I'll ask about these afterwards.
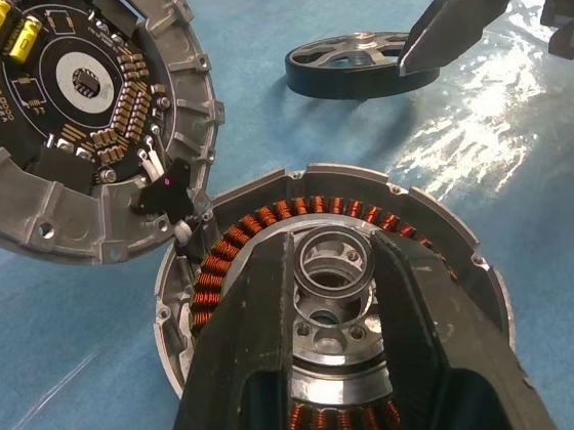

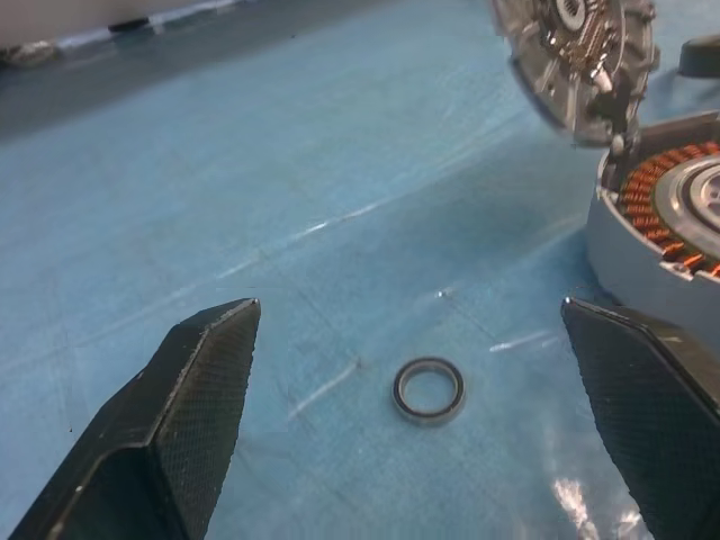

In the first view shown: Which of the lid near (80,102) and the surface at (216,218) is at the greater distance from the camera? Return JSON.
{"value": "surface at (216,218)"}
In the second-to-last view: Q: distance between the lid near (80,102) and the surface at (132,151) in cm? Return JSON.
{"value_cm": 1.8}
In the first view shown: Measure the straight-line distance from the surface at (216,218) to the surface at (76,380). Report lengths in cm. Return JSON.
{"value_cm": 6.6}
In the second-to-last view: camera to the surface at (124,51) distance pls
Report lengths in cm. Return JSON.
{"value_cm": 11.0}
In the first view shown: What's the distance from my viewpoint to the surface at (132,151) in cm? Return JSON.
{"value_cm": 11.0}
